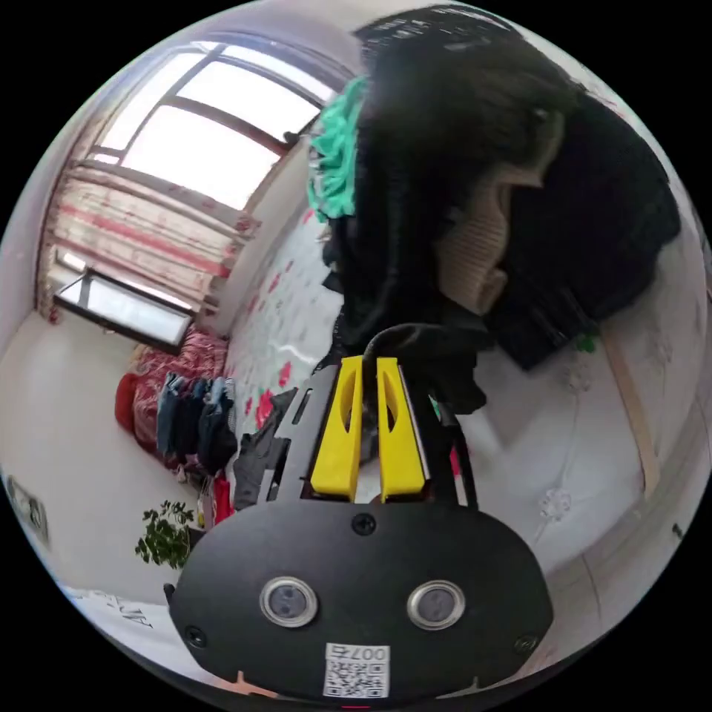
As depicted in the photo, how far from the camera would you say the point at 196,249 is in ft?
3.584

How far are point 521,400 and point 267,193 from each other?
172.1 cm

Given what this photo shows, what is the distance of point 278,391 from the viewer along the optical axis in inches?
21.42

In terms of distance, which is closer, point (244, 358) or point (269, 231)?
point (244, 358)

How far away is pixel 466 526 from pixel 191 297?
1883mm

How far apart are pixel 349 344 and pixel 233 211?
147.7 cm

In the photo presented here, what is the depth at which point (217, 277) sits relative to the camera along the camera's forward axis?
1.295 m

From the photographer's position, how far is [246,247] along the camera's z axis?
1.281m

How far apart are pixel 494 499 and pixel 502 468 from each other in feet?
0.103

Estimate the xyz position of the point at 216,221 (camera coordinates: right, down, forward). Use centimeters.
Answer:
(-95.8, -97.2, 104.0)

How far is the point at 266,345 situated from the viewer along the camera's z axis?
0.748 m

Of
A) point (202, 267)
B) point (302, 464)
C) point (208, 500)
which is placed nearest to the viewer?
point (302, 464)

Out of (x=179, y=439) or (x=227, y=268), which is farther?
(x=227, y=268)

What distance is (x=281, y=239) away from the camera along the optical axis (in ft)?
4.342

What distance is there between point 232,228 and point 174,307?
973 millimetres

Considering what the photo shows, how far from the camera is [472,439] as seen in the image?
0.185m

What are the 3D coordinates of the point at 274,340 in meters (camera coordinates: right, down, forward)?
(-0.290, -0.080, 0.696)

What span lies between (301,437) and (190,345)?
1.754m

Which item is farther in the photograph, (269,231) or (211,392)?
(269,231)

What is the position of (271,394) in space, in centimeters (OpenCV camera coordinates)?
(-25.0, 9.1, 57.5)

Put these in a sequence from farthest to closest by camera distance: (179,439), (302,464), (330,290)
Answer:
(179,439), (330,290), (302,464)

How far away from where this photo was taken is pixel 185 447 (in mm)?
666

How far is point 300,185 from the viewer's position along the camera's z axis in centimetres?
114.5
